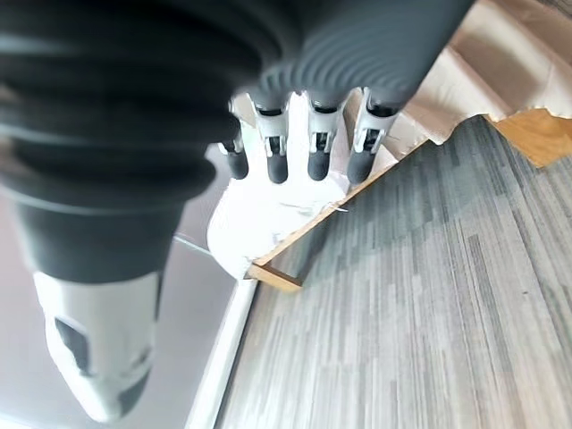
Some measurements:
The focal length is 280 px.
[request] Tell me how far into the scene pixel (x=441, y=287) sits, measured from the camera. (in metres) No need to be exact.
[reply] 0.81
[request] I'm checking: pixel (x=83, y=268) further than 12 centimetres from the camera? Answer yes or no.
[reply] No.
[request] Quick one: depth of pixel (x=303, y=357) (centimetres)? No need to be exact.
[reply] 122
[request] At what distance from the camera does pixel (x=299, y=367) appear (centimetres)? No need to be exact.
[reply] 121
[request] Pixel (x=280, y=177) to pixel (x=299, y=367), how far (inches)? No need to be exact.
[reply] 47
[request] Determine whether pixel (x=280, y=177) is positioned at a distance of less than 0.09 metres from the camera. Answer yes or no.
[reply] No.
